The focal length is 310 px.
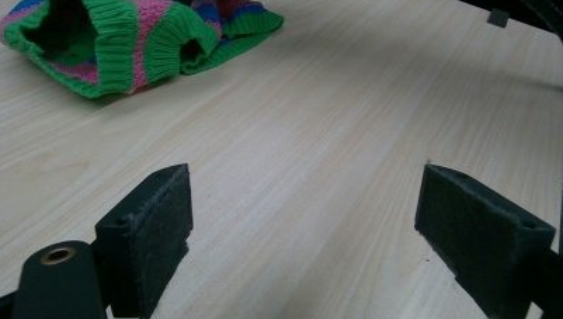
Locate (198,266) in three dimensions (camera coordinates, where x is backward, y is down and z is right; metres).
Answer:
(-0.140, 0.050, -0.039)

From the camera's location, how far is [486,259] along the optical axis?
6.8 cm

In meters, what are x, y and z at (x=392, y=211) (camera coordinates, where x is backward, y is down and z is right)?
(-0.173, 0.030, 0.063)

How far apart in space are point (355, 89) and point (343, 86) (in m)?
0.010

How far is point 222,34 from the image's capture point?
0.258 metres

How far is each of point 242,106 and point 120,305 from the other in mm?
163

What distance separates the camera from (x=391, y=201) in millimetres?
178

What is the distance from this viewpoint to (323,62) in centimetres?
26.3

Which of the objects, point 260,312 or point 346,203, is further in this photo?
point 346,203

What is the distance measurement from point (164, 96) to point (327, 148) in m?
0.117

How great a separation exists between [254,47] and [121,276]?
234 millimetres

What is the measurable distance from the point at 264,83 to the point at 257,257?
0.137 m

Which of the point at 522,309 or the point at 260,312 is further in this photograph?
the point at 260,312

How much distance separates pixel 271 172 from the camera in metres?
0.181

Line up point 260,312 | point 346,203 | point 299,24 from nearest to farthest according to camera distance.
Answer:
point 260,312 < point 346,203 < point 299,24

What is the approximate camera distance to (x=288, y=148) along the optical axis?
195 millimetres

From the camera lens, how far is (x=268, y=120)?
20.9 cm

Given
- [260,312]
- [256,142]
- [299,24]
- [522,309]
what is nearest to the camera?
[522,309]

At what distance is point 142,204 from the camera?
68 millimetres

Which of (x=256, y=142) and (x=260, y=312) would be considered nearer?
(x=260, y=312)

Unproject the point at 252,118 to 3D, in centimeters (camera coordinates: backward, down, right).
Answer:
(-20.8, -2.8, -2.0)

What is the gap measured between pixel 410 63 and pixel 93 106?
25.9 centimetres

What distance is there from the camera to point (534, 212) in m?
0.185
